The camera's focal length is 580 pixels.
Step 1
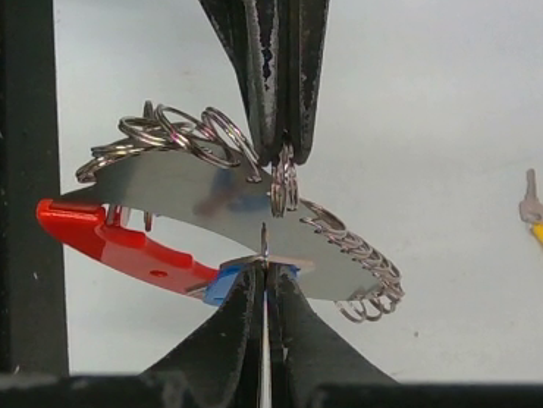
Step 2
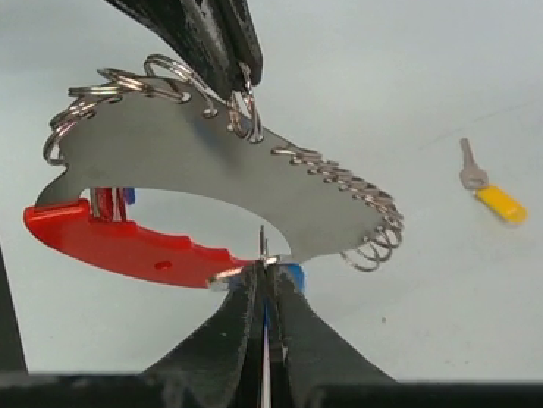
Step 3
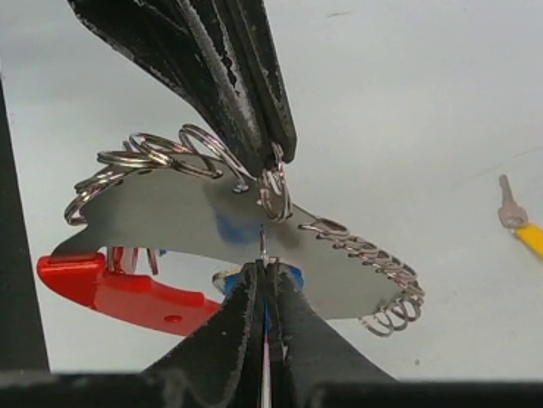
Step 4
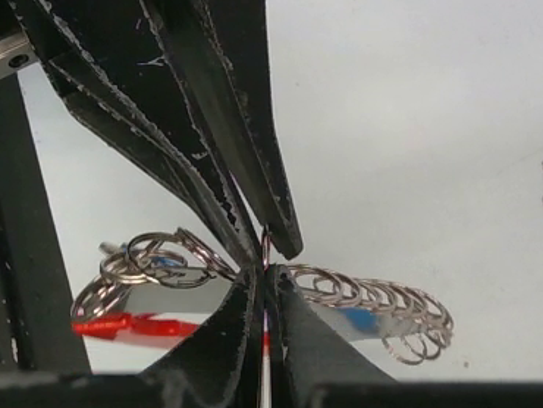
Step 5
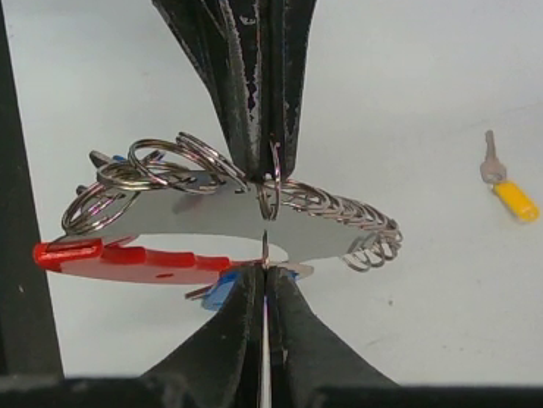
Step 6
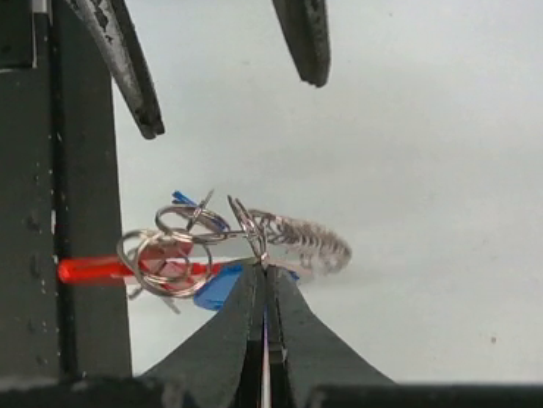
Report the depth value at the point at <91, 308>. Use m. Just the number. 0.363
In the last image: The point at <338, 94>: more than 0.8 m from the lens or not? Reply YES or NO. NO
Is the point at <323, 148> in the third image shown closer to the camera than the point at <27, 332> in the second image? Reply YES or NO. NO
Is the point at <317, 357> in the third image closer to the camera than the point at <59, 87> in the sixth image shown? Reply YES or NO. YES
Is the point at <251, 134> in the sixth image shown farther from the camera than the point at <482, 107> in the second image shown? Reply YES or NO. NO
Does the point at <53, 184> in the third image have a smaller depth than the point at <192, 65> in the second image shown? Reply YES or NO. NO
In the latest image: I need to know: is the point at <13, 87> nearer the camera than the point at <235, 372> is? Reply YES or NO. NO
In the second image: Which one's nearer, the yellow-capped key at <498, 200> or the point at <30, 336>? point at <30, 336>
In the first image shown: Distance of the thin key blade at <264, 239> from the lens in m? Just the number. 0.177
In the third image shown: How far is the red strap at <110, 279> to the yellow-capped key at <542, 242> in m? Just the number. 0.400
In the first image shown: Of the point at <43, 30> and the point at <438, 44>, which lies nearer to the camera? point at <43, 30>
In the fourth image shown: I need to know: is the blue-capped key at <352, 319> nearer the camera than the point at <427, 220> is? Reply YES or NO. YES
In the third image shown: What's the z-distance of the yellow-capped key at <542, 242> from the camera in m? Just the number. 0.470
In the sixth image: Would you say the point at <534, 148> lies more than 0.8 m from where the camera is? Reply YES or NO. NO
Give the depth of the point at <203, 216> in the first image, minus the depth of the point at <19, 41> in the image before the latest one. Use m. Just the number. -0.262
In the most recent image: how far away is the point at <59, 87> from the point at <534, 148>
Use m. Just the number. 0.355
